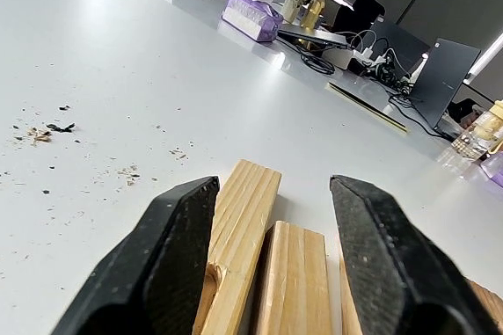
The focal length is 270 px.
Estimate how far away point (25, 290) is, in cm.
9.9
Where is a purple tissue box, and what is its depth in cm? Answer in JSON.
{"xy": [255, 18], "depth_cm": 57.2}
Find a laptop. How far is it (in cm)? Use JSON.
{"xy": [445, 77], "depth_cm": 82.7}
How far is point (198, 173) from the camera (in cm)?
19.1
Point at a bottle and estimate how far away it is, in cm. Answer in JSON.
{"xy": [493, 127], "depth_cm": 67.5}
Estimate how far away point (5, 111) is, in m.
0.15
